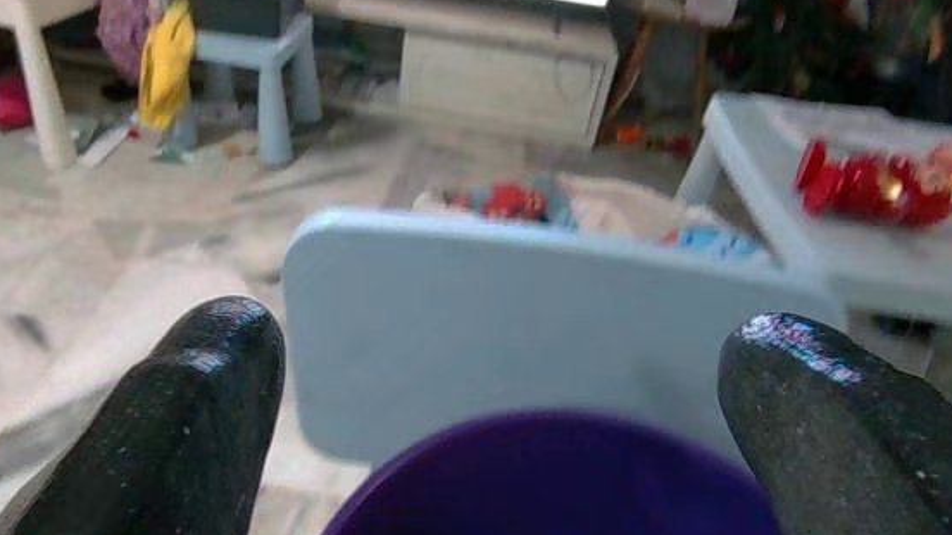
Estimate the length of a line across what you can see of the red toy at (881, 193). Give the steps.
Actual size: about 8.4 cm
Edges: (880, 222), (884, 156)
Size in pixels = sqrt((884 - 880)^2 + (222 - 156)^2) = 66 px
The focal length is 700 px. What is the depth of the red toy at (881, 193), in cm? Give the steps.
Depth = focal length * actual size / size in pixels = 700 * 8.4 / 66 = 89.1 cm
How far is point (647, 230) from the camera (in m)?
1.20
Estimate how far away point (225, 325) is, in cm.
8.8
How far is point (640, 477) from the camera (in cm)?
39.7
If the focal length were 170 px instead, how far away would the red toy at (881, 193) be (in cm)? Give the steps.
Depth = focal length * actual size / size in pixels = 170 * 8.4 / 66 = 21.6 cm
